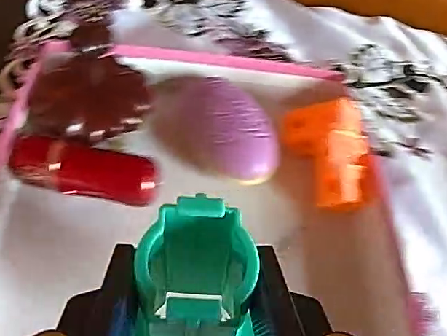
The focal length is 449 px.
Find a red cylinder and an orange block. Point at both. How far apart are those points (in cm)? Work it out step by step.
Red cylinder: at (86, 172), depth: about 20.5 cm
Orange block: at (330, 159), depth: about 22.4 cm
Gap in the image plane: about 12.1 cm
Depth gap = 22.4 - 20.5 = 1.9 cm
Distance = sqrt(gap in the image plane^2 + depth gap^2) = sqrt(12.1^2 + 1.9^2) = 12.2 cm
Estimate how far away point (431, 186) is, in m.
0.255
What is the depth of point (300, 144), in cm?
24.4
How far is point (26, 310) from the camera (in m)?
0.174
